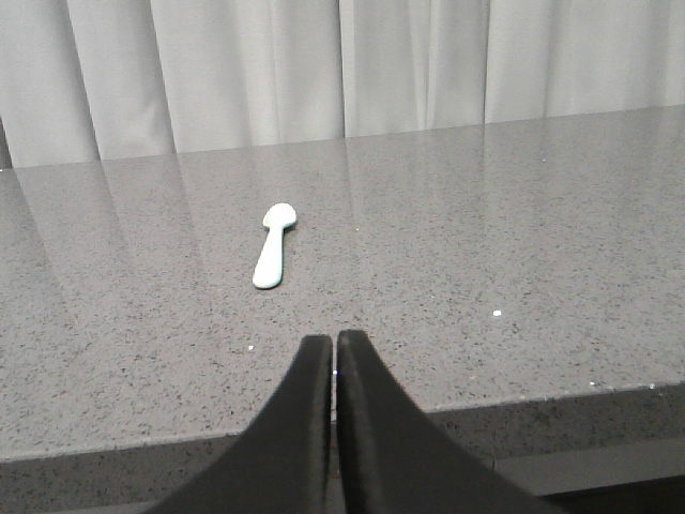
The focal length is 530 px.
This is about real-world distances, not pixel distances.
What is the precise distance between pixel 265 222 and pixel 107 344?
0.197 m

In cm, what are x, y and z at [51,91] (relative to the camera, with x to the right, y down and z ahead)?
(-42.0, -21.6, 81.0)

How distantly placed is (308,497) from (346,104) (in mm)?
818

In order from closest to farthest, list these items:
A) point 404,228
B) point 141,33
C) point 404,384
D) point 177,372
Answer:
point 404,384, point 177,372, point 404,228, point 141,33

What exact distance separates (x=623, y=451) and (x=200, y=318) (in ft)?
0.890

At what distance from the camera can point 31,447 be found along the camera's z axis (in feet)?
0.889

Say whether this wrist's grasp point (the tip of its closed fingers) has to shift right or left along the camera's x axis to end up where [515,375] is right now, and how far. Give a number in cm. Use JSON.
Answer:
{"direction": "right", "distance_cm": 10.0}

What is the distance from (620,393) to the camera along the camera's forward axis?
0.907ft

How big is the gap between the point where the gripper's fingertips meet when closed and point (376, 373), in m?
0.025

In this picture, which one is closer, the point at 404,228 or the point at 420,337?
the point at 420,337

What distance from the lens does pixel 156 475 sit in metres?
0.275

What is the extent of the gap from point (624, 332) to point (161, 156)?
2.308 feet

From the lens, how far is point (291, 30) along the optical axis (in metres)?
0.797

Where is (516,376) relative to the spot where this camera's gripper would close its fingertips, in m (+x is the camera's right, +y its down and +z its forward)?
(0.100, 0.047, 0.170)

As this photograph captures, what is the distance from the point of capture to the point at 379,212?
0.537 m

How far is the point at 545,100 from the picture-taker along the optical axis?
87.3 cm

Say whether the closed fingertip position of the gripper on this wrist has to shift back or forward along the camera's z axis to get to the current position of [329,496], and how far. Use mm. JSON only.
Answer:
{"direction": "forward", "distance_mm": 157}

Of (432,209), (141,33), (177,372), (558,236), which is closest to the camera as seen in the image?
(177,372)

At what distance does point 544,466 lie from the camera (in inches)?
11.65

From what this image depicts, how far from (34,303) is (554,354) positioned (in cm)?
37.4

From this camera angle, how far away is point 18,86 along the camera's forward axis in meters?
0.804

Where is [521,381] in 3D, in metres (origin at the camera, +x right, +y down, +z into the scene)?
(0.102, 0.078, 0.286)

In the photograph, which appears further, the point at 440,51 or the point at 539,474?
the point at 440,51

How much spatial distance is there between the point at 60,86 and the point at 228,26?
0.269 metres

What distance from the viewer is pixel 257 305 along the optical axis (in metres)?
0.383

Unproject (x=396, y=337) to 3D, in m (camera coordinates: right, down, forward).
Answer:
(0.041, 0.064, 0.332)

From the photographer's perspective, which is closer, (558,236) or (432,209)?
(558,236)
